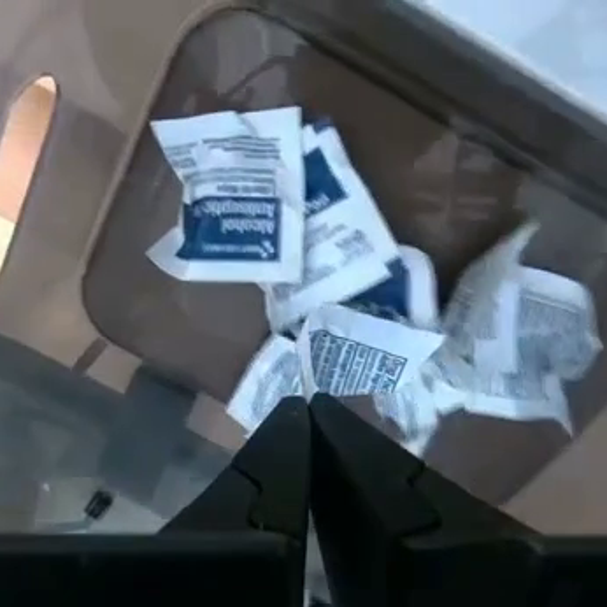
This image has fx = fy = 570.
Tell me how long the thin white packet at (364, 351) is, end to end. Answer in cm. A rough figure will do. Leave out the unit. 4
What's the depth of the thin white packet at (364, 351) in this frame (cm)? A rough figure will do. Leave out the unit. 17
